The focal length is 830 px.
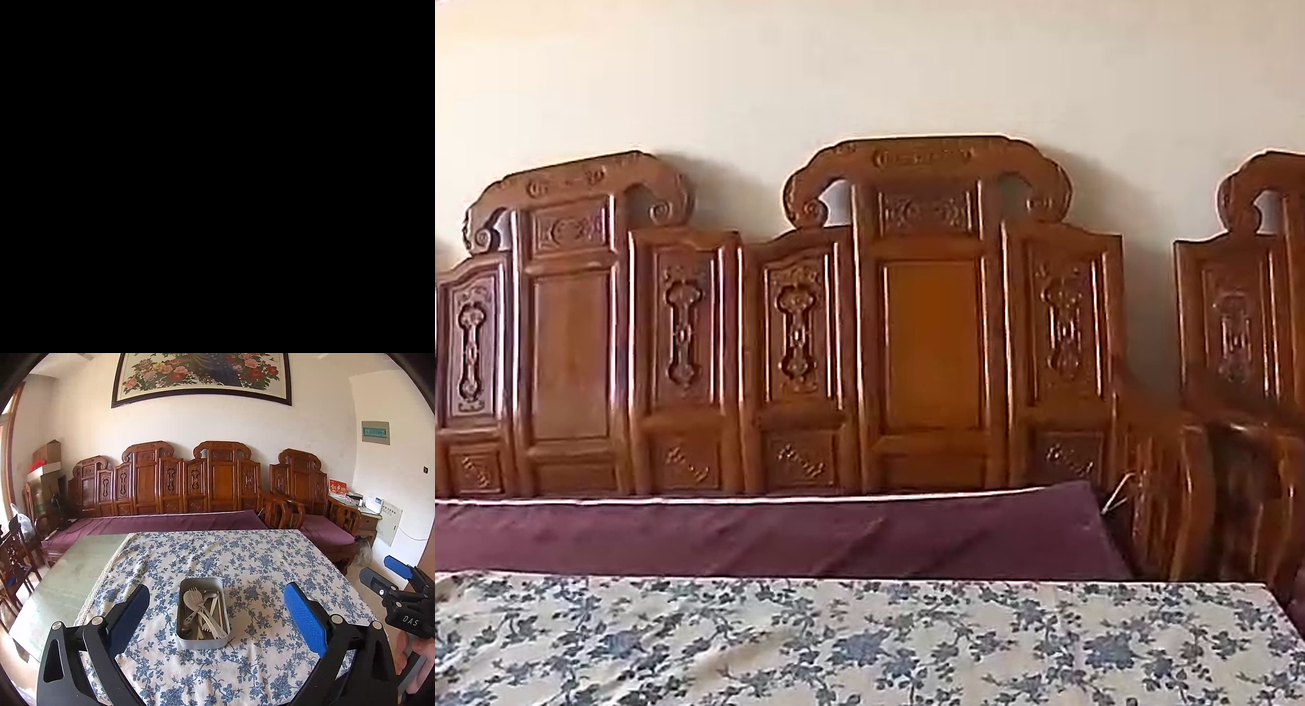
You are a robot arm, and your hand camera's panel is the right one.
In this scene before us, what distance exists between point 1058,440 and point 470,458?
1199 mm

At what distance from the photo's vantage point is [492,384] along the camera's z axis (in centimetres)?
161.8

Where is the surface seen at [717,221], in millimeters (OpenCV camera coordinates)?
(-296, -267, 1615)

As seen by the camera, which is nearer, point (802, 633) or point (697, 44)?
point (802, 633)

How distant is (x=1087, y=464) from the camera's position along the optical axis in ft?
4.762

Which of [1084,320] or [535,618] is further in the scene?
[1084,320]

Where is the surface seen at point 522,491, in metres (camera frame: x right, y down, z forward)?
(-0.715, 0.264, 1.590)

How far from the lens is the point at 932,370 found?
59.09 inches

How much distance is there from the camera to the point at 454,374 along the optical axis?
1.635 m

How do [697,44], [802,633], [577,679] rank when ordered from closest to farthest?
[577,679]
[802,633]
[697,44]

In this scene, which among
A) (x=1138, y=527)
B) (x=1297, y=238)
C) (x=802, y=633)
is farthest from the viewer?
(x=1297, y=238)

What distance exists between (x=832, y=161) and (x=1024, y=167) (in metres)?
0.350

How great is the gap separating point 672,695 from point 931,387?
929 millimetres

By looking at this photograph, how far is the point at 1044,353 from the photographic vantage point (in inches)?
58.12

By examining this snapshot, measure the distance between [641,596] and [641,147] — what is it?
3.484 feet

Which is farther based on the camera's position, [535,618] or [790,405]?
[790,405]

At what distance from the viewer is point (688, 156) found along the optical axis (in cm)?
160.7

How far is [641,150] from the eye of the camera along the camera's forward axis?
5.258 feet

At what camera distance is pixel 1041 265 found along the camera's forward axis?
148.7 cm

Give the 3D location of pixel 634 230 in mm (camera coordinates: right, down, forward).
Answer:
(-456, -258, 1593)

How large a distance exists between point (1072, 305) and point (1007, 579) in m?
0.583

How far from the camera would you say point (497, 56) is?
1623 millimetres

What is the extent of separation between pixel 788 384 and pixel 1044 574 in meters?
0.634
